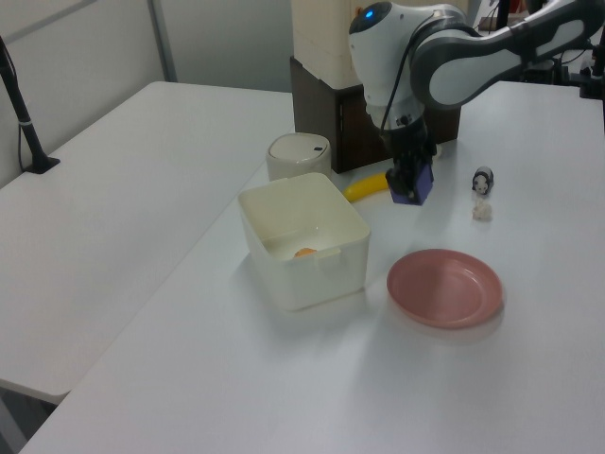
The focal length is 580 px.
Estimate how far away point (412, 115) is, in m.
0.909
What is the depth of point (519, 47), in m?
0.750
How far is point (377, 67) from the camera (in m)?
0.847
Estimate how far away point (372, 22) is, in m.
0.814
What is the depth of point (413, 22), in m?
0.827
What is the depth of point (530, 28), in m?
0.739
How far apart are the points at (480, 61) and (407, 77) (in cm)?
14.3
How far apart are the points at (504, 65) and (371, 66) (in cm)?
18.7
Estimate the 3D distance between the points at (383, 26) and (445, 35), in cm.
9.1
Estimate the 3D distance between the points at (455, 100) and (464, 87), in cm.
2.3
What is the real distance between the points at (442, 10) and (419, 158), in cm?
26.3
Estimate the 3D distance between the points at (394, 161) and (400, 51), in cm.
20.1
